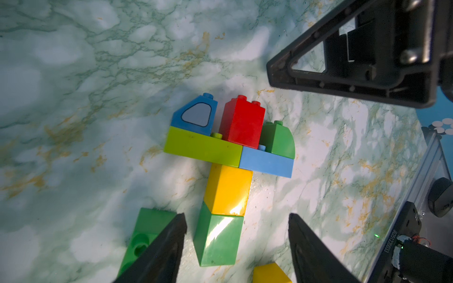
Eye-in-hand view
**Rotating the image by a half turn, which half holds the single green brick at pixel (147, 235), right or left?**
right

**In a photo editor, should I drag the single green brick at pixel (147, 235) left or right to bring it horizontally closer to the light blue bar at pixel (267, 162)?**
right

**With two side-by-side cameras at this spot, which would have the smaller pixel offset between views: the single green brick at pixel (147, 235) or the light blue bar at pixel (267, 162)?**
the light blue bar

